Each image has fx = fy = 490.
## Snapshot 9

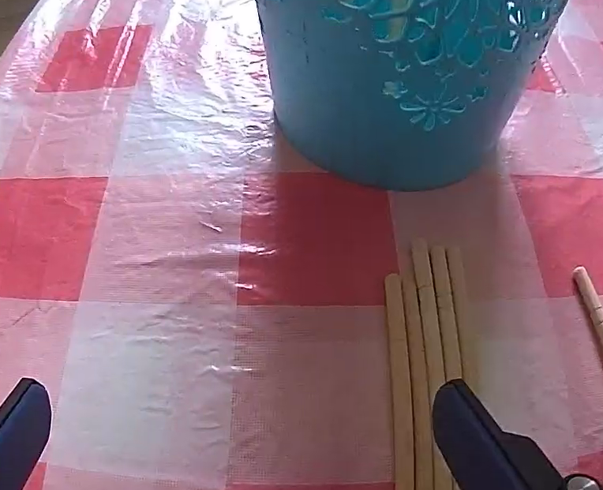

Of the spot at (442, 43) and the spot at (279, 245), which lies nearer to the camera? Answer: It looks like the spot at (442, 43) is nearer.
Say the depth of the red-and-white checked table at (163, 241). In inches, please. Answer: That's 6.6 in.
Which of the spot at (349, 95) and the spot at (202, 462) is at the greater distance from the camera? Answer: The more distant is the spot at (349, 95).
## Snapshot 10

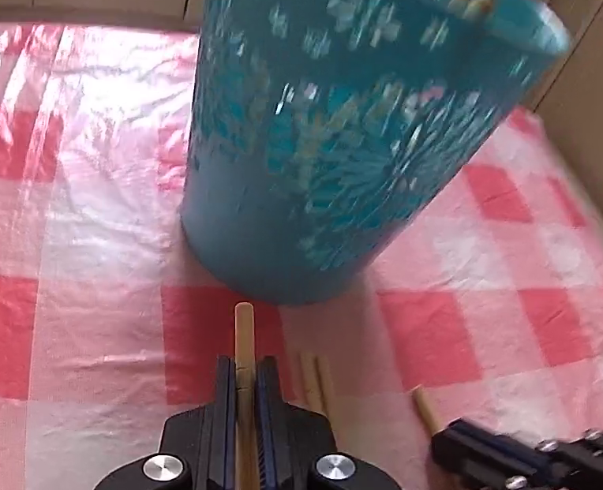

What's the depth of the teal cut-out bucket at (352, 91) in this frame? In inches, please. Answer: I'd say 5.2 in.
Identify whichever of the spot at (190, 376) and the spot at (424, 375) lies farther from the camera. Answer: My answer is the spot at (424, 375).
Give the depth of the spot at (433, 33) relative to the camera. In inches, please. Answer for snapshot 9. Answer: It's roughly 4.7 in from the lens.
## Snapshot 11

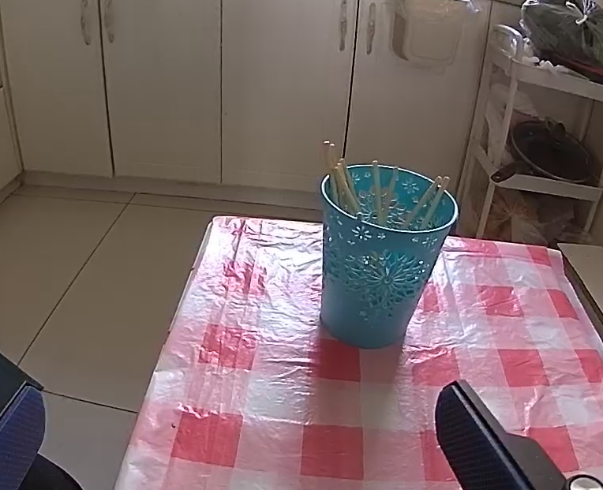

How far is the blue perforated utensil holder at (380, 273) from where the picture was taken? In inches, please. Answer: I'd say 17.6 in.
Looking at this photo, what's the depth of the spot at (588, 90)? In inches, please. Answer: The depth is 39.6 in.
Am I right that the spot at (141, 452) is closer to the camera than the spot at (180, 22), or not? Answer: Yes.
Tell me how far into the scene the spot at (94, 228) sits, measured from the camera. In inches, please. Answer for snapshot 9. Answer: The spot at (94, 228) sits about 6.7 in away.
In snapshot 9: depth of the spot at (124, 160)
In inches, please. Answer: That's 7.4 in.
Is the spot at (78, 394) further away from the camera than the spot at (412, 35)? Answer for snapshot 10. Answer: Yes.
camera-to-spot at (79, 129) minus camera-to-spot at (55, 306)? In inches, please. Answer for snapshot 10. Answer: by 2.5 in
